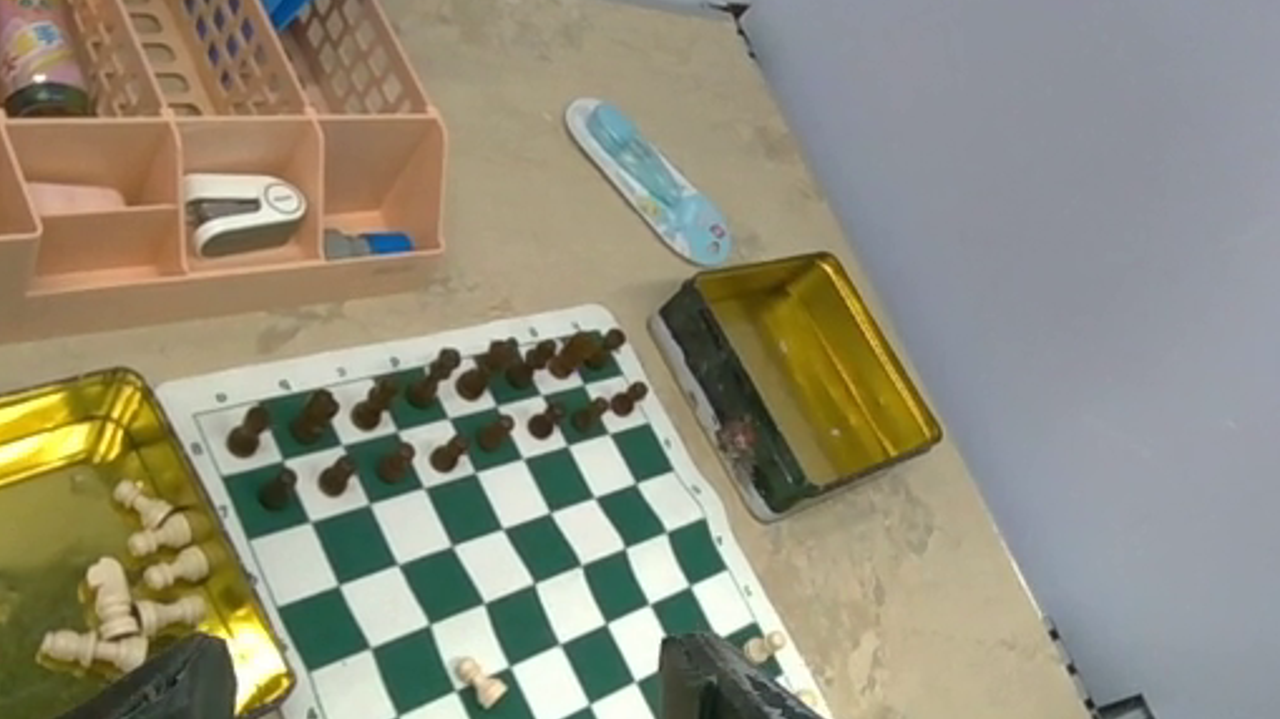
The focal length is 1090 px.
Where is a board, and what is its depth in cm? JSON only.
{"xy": [526, 561], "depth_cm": 62.3}
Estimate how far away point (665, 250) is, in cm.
81.9
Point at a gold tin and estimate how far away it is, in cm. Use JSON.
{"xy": [808, 400], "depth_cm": 82.7}
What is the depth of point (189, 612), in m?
0.495
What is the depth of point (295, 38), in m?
0.701
